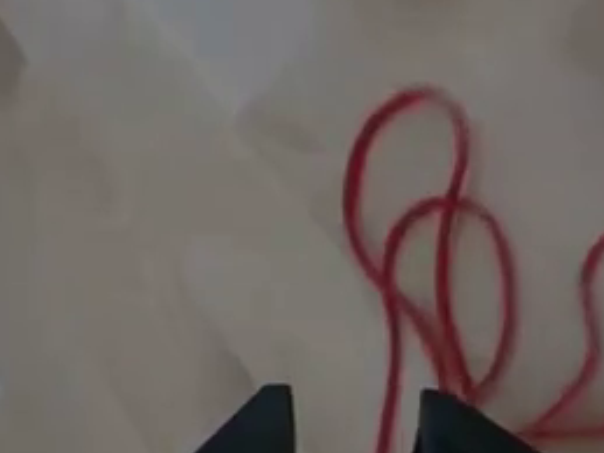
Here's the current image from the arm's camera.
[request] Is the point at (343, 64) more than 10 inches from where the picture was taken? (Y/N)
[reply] N
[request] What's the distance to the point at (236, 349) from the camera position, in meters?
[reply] Approx. 0.213 meters
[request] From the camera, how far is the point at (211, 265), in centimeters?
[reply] Approx. 22.2 centimeters
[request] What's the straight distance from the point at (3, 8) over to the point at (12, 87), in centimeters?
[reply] Approx. 3.4 centimeters
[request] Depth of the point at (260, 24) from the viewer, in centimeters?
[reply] Approx. 22.7 centimeters
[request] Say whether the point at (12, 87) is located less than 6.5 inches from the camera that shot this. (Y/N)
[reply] N
